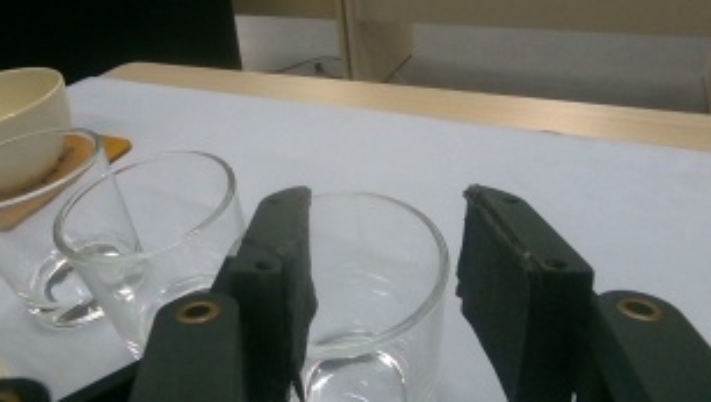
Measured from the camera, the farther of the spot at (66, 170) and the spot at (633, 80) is the spot at (633, 80).
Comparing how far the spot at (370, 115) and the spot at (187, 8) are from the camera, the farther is the spot at (187, 8).
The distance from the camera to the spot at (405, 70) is 2.21 m.
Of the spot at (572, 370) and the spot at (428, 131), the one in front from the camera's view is the spot at (572, 370).
